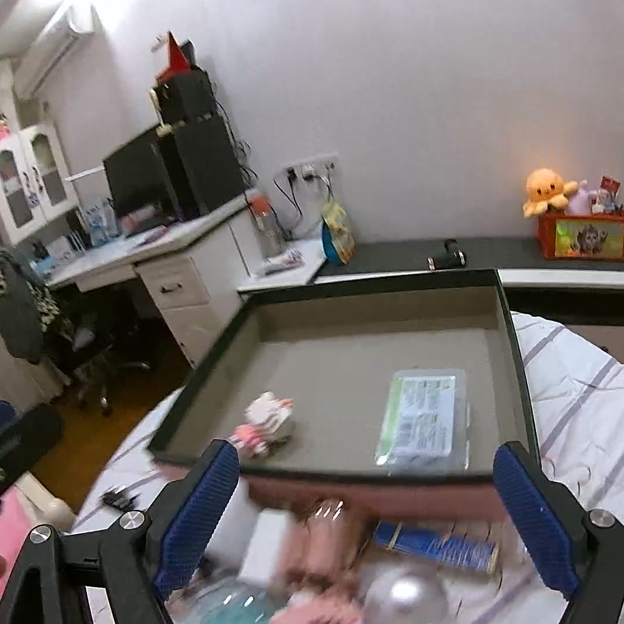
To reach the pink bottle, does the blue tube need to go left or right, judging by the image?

left

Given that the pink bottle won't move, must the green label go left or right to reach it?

left

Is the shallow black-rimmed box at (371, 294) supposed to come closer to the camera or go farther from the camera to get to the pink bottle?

closer

